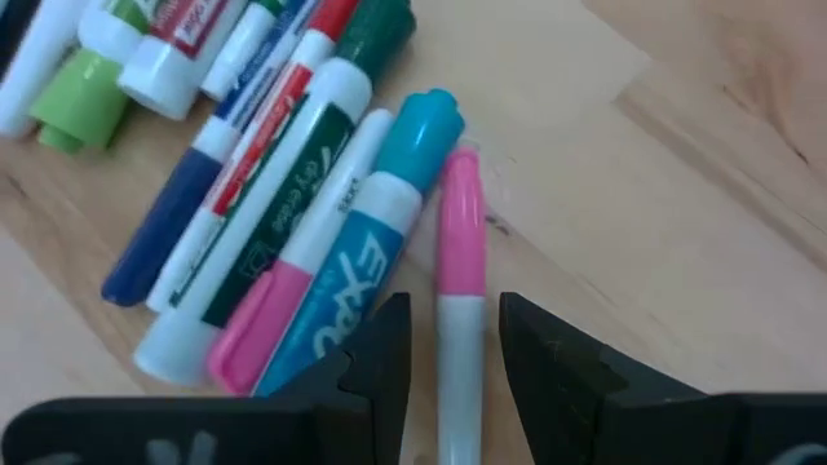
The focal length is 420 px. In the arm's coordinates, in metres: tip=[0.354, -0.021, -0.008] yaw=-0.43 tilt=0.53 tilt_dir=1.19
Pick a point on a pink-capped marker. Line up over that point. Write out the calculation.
Pink-capped marker: at (460, 271)
Spot straight below the gripper: (455, 305)
Error right in the image ≈ 0.001 m
Error up in the image ≈ 0.008 m
Image right, in the arm's axes = (cos(yaw), sin(yaw)) = (cos(-0.43), sin(-0.43)) = (0.909, -0.417)
Image up, in the arm's axes = (-sin(yaw), cos(yaw)) = (0.417, 0.909)
Move = error right × image right + error up × image up = 0.001 × (0.909, -0.417) + 0.008 × (0.417, 0.909) = (0.004, 0.007) m
Goal = tip + move = (0.354, -0.021) + (0.004, 0.007) = (0.358, -0.014) m
Length of the move = √(0.004² + 0.007²) = 0.008 m
Already lined up (within 0.02 m)? 0.008 < 0.02, so yes
